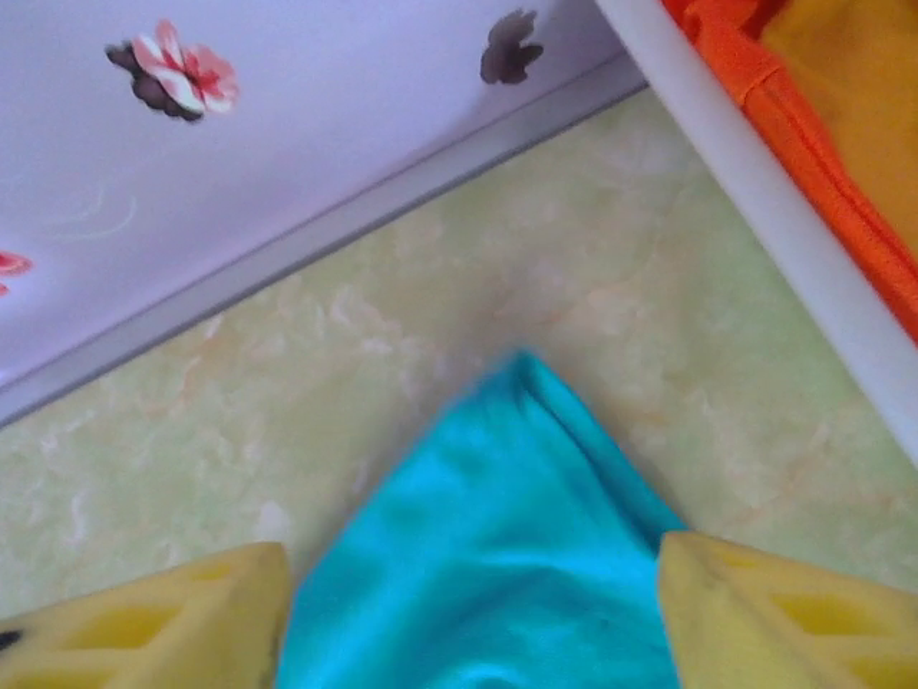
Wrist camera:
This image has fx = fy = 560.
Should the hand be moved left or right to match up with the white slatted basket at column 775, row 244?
Right.
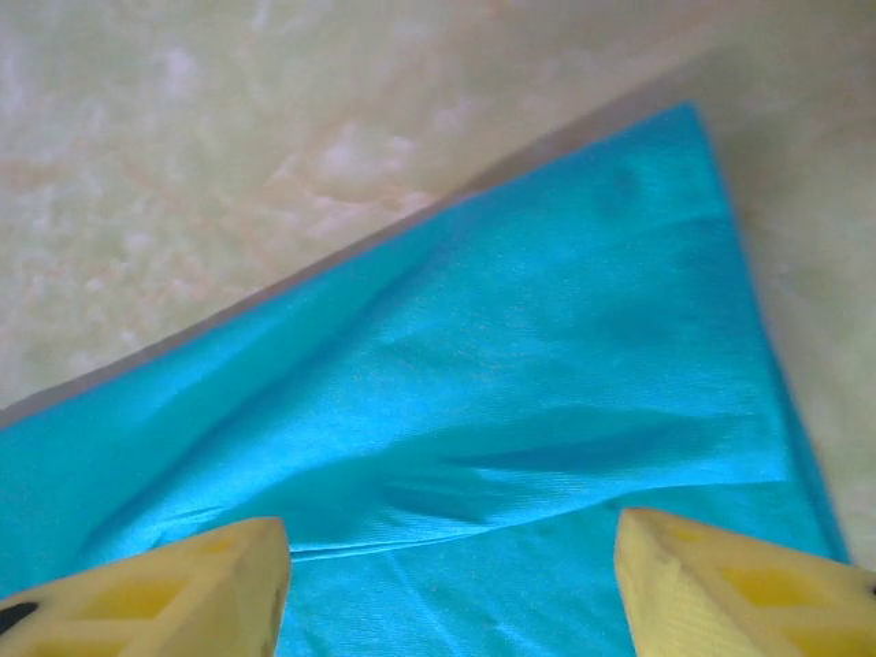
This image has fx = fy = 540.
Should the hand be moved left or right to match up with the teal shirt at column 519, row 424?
Right.
